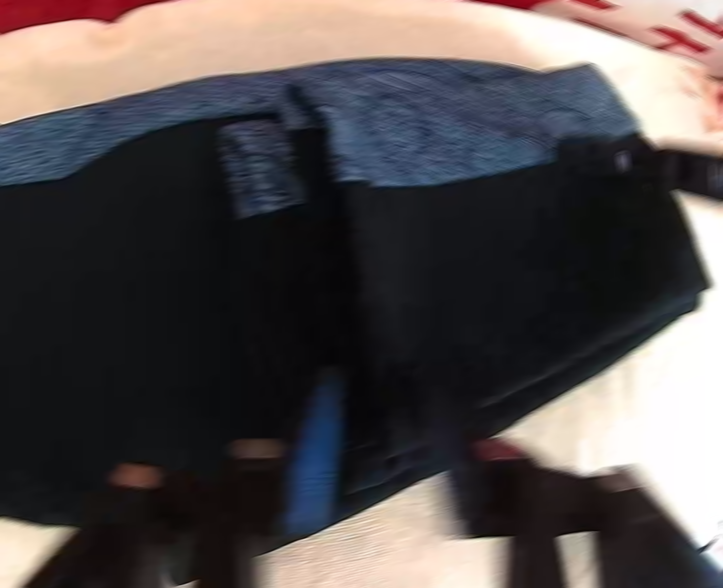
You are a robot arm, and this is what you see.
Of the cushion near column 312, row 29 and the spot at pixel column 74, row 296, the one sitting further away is the cushion near column 312, row 29.
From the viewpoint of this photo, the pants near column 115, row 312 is 5 inches away.
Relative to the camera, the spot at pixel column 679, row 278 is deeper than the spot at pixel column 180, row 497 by 3 inches.
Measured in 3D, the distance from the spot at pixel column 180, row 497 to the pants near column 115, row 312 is 3 inches.
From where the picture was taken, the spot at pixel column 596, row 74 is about 6 inches away.
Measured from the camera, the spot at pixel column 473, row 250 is 5 inches away.
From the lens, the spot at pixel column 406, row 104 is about 6 inches away.
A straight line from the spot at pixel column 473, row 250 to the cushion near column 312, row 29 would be 6 inches long.
